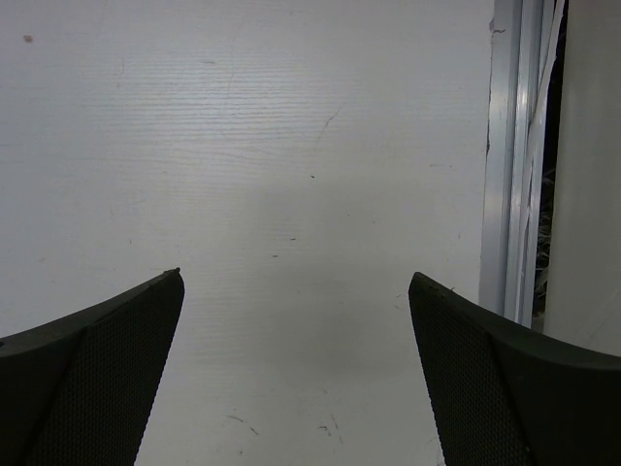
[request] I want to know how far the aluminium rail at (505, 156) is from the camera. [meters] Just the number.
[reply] 0.354
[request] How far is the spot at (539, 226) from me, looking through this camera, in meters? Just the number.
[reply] 0.387
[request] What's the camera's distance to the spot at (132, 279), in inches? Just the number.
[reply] 13.2
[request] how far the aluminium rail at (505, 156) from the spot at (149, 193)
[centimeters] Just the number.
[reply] 32.5
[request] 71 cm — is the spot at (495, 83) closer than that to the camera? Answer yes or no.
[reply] Yes
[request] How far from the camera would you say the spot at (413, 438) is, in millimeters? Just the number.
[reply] 376
